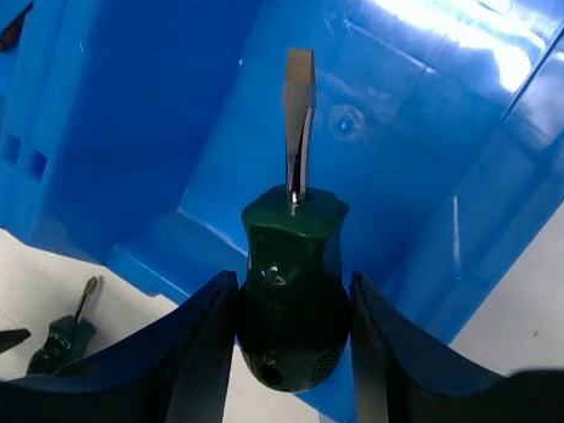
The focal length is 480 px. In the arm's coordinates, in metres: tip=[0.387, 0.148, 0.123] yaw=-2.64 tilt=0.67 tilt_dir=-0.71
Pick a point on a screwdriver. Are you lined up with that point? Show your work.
Screwdriver: at (294, 302)
Going straight down, the gripper lands at: (294, 282)
Gap right in the picture ~ 0.009 m
Gap up in the picture ~ 0.005 m (as if seen from straight overhead; perspective puts the point's pixel below the landing spot)
Picture right, in the arm's axes = (cos(yaw), sin(yaw)) = (cos(-2.64), sin(-2.64)) = (-0.877, -0.481)
Picture up, in the arm's axes = (-sin(yaw), cos(yaw)) = (0.481, -0.877)
Move = gap right * picture right + gap up * picture up = 0.009 * (-0.877, -0.481) + 0.005 * (0.481, -0.877) = (-0.005, -0.009) m
Goal = tip + move = (0.387, 0.148) + (-0.005, -0.009) = (0.382, 0.139) m
Length of the move = sqrt((-0.005)**2 + (-0.009)**2) = 0.010 m
Lined up (within 0.02 m)? 0.010 < 0.02, so yes
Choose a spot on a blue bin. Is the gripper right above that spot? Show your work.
Blue bin: at (486, 57)
Going straight down, the gripper lands at: (294, 282)
Gap right in the picture ~ 0.057 m
Gap up in the picture ~ 0.074 m
Picture right, in the arm's axes = (cos(yaw), sin(yaw)) = (cos(-2.64), sin(-2.64)) = (-0.877, -0.481)
Picture up, in the arm's axes = (-sin(yaw), cos(yaw)) = (0.481, -0.877)
Move = gap right * picture right + gap up * picture up = 0.057 * (-0.877, -0.481) + 0.074 * (0.481, -0.877) = (-0.014, -0.092) m
Goal = tip + move = (0.387, 0.148) + (-0.014, -0.092) = (0.373, 0.056) m
Length of the move = sqrt((-0.014)**2 + (-0.092)**2) = 0.093 m
Lined up (within 0.02 m)? 0.093 >= 0.02, so no
